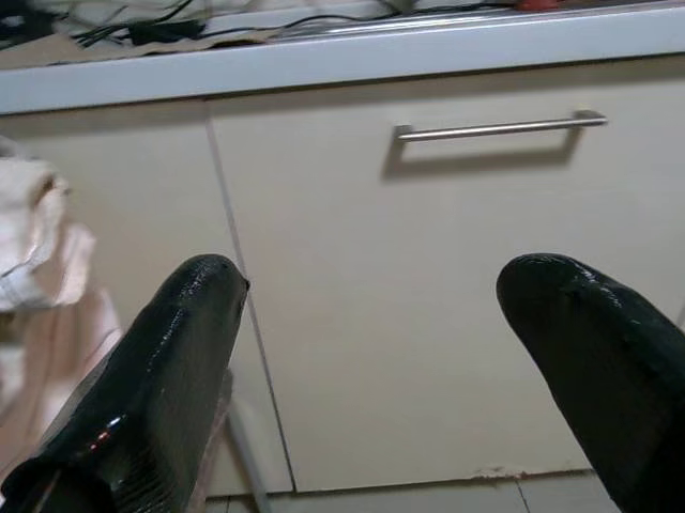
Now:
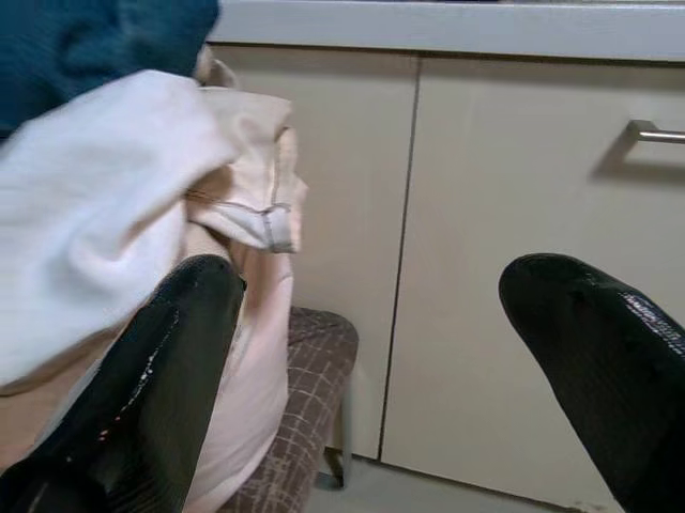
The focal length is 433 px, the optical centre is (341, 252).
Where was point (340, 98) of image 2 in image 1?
[143, 150]
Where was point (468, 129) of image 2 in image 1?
[267, 158]
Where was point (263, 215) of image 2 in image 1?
[5, 277]
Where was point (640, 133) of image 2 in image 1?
[400, 136]
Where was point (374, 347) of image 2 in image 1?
[251, 380]
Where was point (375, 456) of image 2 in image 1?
[290, 489]
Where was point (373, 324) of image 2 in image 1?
[243, 357]
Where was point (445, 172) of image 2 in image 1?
[261, 199]
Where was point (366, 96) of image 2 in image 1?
[167, 144]
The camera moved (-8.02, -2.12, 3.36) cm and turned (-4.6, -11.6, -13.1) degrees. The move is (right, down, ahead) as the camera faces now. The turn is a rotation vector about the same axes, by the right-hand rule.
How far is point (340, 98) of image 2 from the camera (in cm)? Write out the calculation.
Match in image 1: (143, 150)
Lens distortion: small
Corrected for the turn = (143, 150) rotated by (4.6, 11.6, 13.1) degrees = (267, 89)
Disparity in x = 267 - 340 = -73 px
Pixels from centre = 267 - 341 = -74 px
Depth = (focal length * move right - pixels from centre * move ahead) / disparity = (433 * (-8.02) - (-74) * 3.36) / (-73) = (-3472.66 - (-248.64)) / (-73) = -3224.02 / (-73) = 44.2 cm
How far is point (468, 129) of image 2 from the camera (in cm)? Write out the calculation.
Match in image 1: (267, 158)
Lens distortion: small
Corrected for the turn = (267, 158) rotated by (4.6, 11.6, 13.1) degrees = (381, 117)
Disparity in x = 381 - 468 = -87 px
Pixels from centre = 381 - 341 = 40 px
Depth = (focal length * move right - pixels from centre * move ahead) / disparity = (433 * (-8.02) - 40 * 3.36) / (-87) = (-3472.66 - 134.4) / (-87) = -3607.06 / (-87) = 41.5 cm
